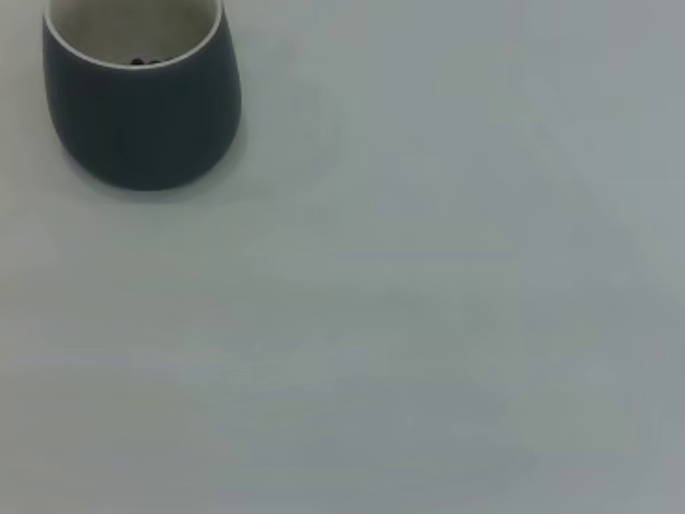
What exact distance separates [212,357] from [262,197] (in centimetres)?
9.1

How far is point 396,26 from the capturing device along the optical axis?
2.043 feet

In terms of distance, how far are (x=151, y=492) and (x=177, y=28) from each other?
23.6 cm

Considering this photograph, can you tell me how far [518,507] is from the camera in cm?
47.7

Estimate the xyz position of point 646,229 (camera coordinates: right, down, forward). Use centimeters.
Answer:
(15.0, -1.4, 55.7)

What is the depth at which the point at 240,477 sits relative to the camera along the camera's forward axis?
1.572 feet

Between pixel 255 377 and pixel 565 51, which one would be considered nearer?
pixel 255 377

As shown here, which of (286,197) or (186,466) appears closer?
(186,466)

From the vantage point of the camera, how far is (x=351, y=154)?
22.61 inches

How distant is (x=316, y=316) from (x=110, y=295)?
0.096 meters

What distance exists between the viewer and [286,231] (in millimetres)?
548

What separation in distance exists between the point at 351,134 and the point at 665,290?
0.572ft

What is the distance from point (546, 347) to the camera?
1.703 ft

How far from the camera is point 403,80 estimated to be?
1.976ft

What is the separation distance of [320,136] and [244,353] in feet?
0.427

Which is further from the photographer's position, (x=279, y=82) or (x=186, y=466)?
(x=279, y=82)

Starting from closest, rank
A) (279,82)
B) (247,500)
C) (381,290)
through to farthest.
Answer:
1. (247,500)
2. (381,290)
3. (279,82)

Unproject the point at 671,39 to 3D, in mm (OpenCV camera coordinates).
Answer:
(180, -119, 626)

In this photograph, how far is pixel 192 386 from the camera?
501 mm

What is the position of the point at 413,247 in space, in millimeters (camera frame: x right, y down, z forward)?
(34, -5, 546)

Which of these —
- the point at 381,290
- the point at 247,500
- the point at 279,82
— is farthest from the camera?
the point at 279,82

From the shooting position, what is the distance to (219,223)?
54.9cm

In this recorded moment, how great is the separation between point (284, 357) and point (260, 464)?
53 mm
